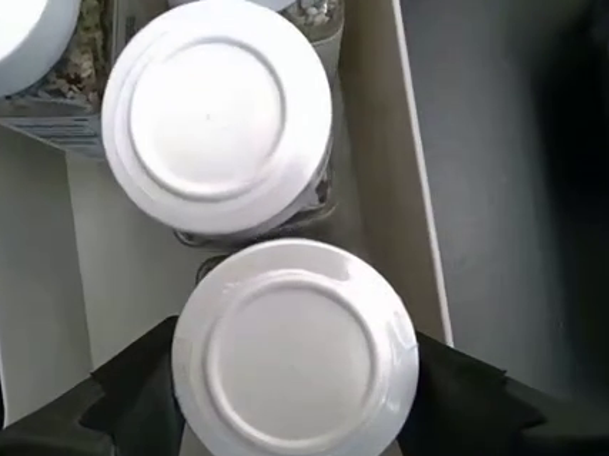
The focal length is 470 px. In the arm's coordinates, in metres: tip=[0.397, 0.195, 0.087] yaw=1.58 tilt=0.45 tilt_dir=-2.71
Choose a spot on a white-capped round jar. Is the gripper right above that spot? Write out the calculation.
White-capped round jar: at (295, 344)
Going straight down, the gripper lands at: (285, 340)
Error right in the image ≈ 0.004 m
Error up in the image ≈ 0.003 m
Image right, in the arm's axes = (cos(yaw), sin(yaw)) = (cos(1.58), sin(1.58)) = (-0.009, 1.000)
Image up, in the arm's axes = (-sin(yaw), cos(yaw)) = (-1.000, -0.009)
Move = error right × image right + error up × image up = 0.004 × (-0.009, 1.000) + 0.003 × (-1.000, -0.009) = (-0.003, 0.004) m
Goal = tip + move = (0.397, 0.195) + (-0.003, 0.004) = (0.394, 0.199) m
Length of the move = √((-0.003)² + 0.004²) = 0.005 m
Lined up (within 0.02 m)? 0.005 < 0.02, so yes
